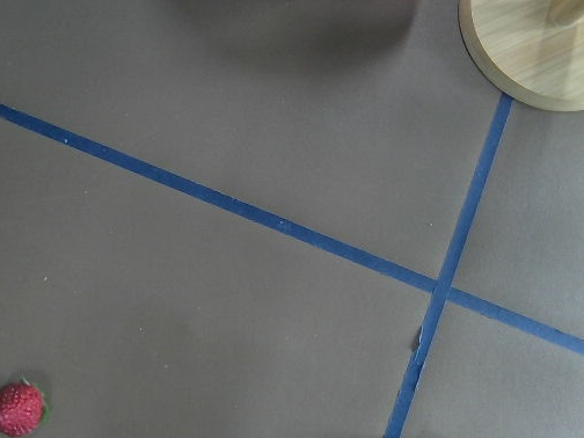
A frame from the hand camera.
- Can you tell how far the spot at pixel <134, 388> is from the camera?
- 14.1 inches.
- distance from the spot at pixel <107, 133> to the spot at pixel <359, 26>?
- 8.1 inches.
- How far into the scene is the spot at pixel <399, 362>, counting from the camera?
- 14.7 inches.
- What's the camera's distance to the spot at pixel <298, 152>?
- 15.3 inches.
- What's the straight distance from the spot at pixel <399, 362> over to the spot at pixel <298, 152>?
- 6.4 inches.
- If you stretched a string from the spot at pixel <134, 388> straight to the spot at pixel <393, 369>, how long would it be?
- 6.8 inches.
- Estimate the camera's range to the spot at pixel <107, 133>.
- 15.0 inches.
- please estimate depth for the spot at pixel <393, 369>
- 14.6 inches.
